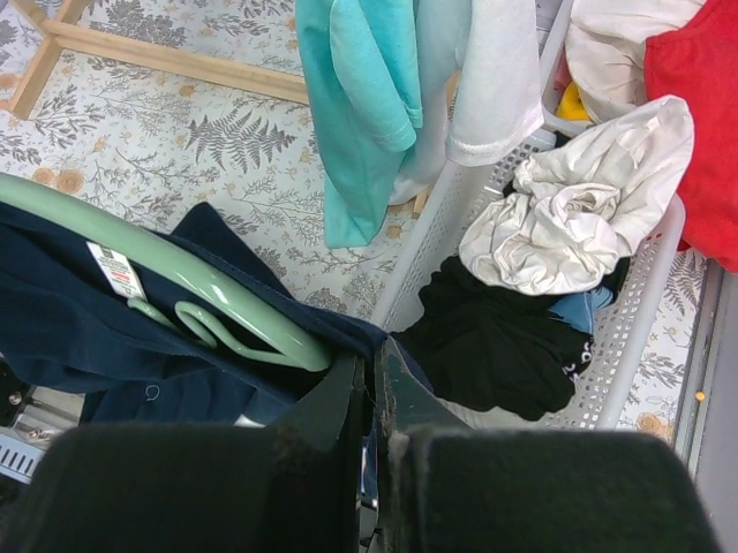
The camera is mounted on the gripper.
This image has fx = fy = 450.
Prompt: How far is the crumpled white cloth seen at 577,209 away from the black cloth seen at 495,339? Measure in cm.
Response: 16.6 centimeters

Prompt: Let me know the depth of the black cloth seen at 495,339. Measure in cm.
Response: 48.3 centimeters

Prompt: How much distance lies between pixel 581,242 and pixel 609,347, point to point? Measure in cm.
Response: 12.5 centimeters

